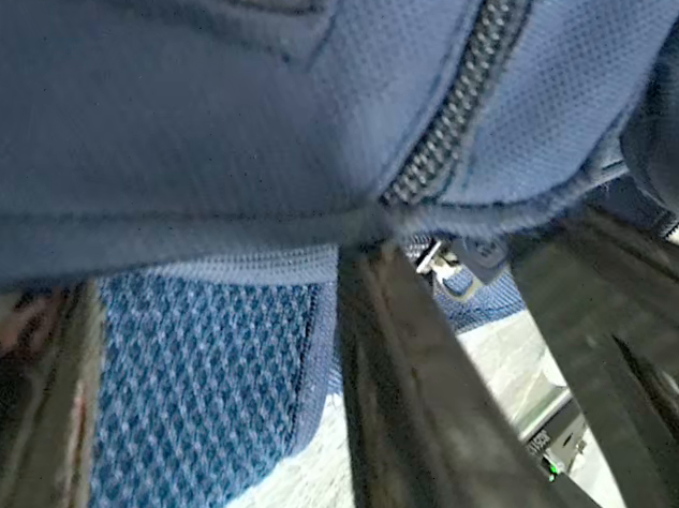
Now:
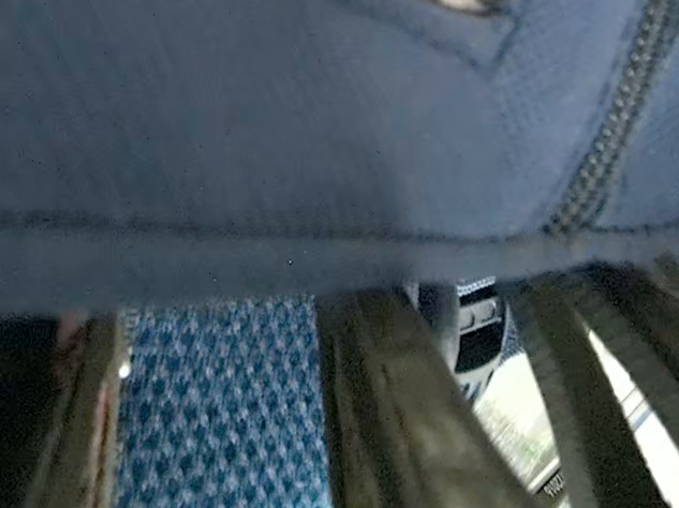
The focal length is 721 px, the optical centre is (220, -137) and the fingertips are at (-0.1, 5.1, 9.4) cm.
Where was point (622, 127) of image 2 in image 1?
[464, 114]
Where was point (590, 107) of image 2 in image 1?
[419, 97]
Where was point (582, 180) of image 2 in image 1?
[419, 161]
